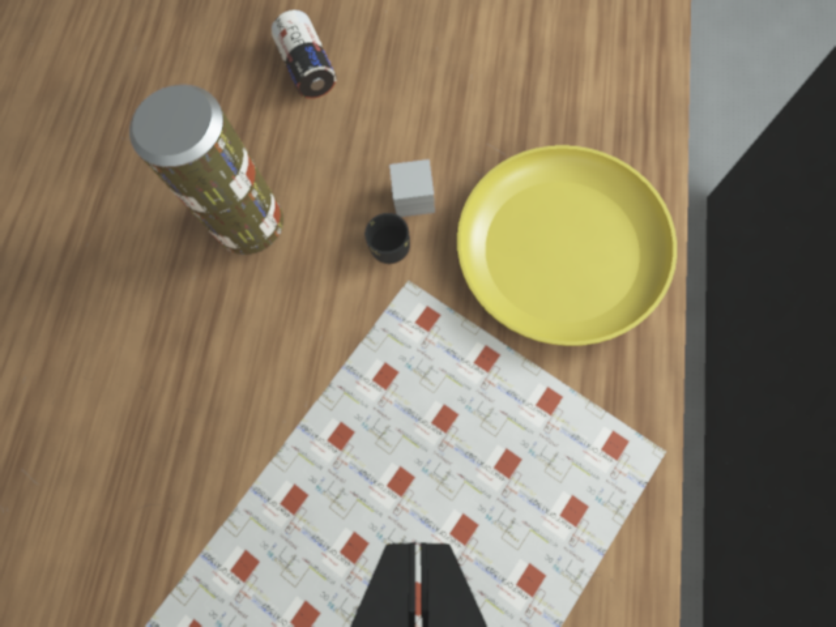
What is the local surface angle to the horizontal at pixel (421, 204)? 90°
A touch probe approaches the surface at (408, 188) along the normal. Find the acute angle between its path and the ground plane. 90°
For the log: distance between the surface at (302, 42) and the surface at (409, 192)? 156 mm
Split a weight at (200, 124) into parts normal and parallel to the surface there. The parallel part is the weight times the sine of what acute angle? 0°
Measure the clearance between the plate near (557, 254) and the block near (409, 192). 22 mm
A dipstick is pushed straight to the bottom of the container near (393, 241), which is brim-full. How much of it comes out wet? 19 mm
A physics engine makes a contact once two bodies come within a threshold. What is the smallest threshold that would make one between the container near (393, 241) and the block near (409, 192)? 7 mm
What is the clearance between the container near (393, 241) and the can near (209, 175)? 67 mm
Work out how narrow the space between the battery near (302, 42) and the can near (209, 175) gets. 86 mm
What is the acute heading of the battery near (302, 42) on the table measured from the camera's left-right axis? 66°
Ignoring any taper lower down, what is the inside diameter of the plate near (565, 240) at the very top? 147 mm
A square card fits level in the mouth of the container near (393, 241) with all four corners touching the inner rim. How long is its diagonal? 29 mm
